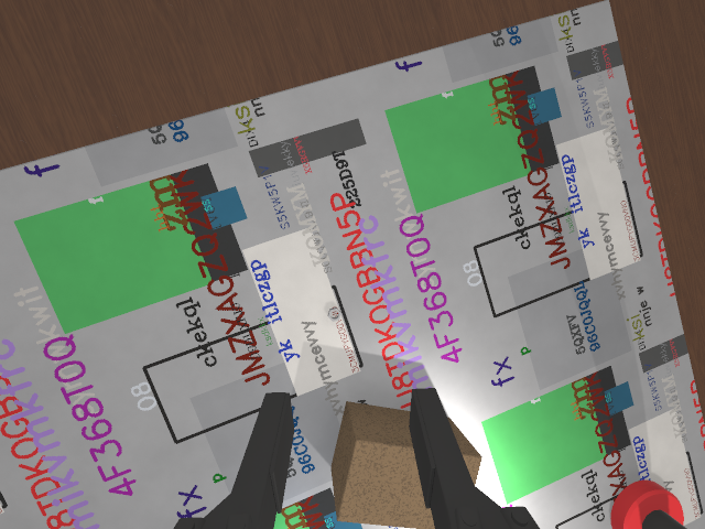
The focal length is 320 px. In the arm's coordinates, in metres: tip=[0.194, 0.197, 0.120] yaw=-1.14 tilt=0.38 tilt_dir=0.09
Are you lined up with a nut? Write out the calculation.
Nut: pixel (333, 310)
Where the gripper would land: (324, 313)
Offset right in the image ≈ 0.009 m
Offset up in the image ≈ 0.005 m
Image right, in the arm's axes = (cos(yaw), sin(yaw)) = (cos(-1.14), sin(-1.14)) = (0.418, -0.909)
Image up, in the arm's axes = (-sin(yaw), cos(yaw)) = (0.909, 0.418)
Move = offset right × image right + offset up × image up = 0.009 × (0.418, -0.909) + 0.005 × (0.909, 0.418) = (0.008, -0.006) m
New position = tip + move = (0.194, 0.197) + (0.008, -0.006) = (0.202, 0.191) m
Length of the move = √(0.008² + (-0.006)²) = 0.010 m
Lined up (within 0.02 m)? 0.010 < 0.02, so yes
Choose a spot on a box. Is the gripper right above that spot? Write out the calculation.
Box: pixel (383, 468)
Where the gripper would land: (324, 313)
Offset right in the image ≈ 0.045 m
Offset up in the image ≈ -0.131 m
Image right, in the arm's axes = (cos(yaw), sin(yaw)) = (cos(-1.14), sin(-1.14)) = (0.418, -0.909)
Image up, in the arm's axes = (-sin(yaw), cos(yaw)) = (0.909, 0.418)
Move = offset right × image right + offset up × image up = 0.045 × (0.418, -0.909) + (-0.131) × (0.909, 0.418) = (-0.100, -0.096) m
New position = tip + move = (0.194, 0.197) + (-0.100, -0.096) = (0.094, 0.101) m
Length of the move = √((-0.100)² + (-0.096)²) = 0.139 m
Lined up (within 0.02 m)? 0.139 ≥ 0.02, so no
